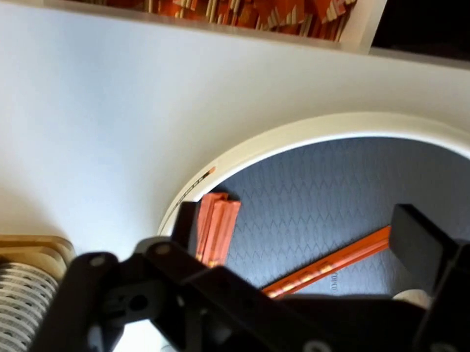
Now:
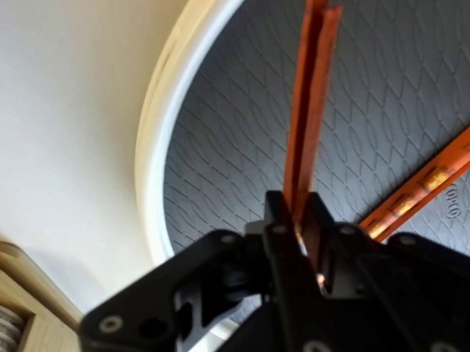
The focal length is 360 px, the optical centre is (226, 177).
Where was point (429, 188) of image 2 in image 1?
[321, 271]
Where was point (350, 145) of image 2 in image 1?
[284, 239]
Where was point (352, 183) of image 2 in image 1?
[281, 257]
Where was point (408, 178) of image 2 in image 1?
[312, 263]
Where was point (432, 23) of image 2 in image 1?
[333, 195]
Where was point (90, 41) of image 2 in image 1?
[165, 156]
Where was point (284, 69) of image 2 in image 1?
[258, 196]
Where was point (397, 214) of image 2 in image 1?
[301, 281]
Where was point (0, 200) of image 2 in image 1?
[76, 215]
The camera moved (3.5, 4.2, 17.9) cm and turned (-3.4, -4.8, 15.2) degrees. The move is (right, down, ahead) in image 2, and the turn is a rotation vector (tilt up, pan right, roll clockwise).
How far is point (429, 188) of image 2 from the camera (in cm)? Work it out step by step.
Match in image 1: (321, 271)
Lens distortion: small
Without the rotation = (321, 271) rotated by (3.4, 4.8, -15.2) degrees = (372, 219)
Disparity in x = 372 - 429 = -57 px
Pixels from centre = 372 - 226 = 146 px
Depth = (focal length * move right - pixels from centre * move ahead) / disparity = (360 * 3.5 - 146 * 17.9) / (-57) = (1260 - 2613.4) / (-57) = -1353.4 / (-57) = 23.7 cm
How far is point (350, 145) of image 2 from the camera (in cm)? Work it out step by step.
Match in image 1: (284, 239)
Lens distortion: small
Without the rotation = (284, 239) rotated by (3.4, 4.8, -15.2) degrees = (326, 197)
Disparity in y = 197 - 145 = 52 px
Pixels from centre = 197 - 177 = 20 px
Depth = (focal length * move down - pixels from centre * move ahead) / disparity = (360 * 4.2 - 20 * 17.9) / 52 = (1512 - 358) / 52 = 1154 / 52 = 22.2 cm
